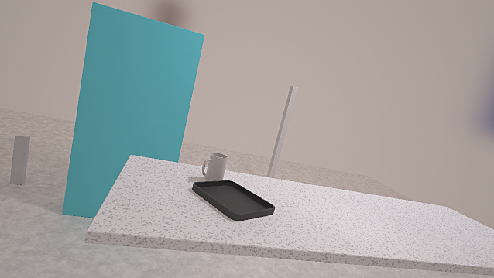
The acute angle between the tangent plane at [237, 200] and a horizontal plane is 0°.
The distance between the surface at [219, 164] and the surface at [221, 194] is 13.3 centimeters.
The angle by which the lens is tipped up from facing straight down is 81°.
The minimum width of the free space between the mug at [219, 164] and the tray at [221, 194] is 1.7 centimeters.
